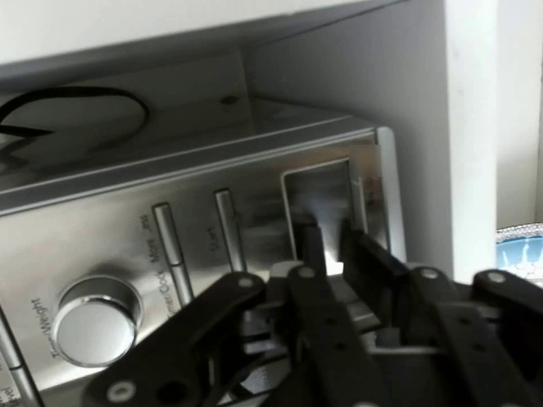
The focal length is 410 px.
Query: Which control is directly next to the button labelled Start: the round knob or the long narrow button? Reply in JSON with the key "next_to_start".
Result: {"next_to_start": "long narrow button"}
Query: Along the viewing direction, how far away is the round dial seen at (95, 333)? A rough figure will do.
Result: 129 millimeters.
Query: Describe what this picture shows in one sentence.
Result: A black robotic gripper reaches toward the control panel of a silver appliance with a round knob and long buttons, sitting inside a white shelf or cabinet.
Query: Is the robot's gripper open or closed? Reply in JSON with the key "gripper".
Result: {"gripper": "closed"}
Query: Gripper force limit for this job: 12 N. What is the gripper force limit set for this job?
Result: 12 N
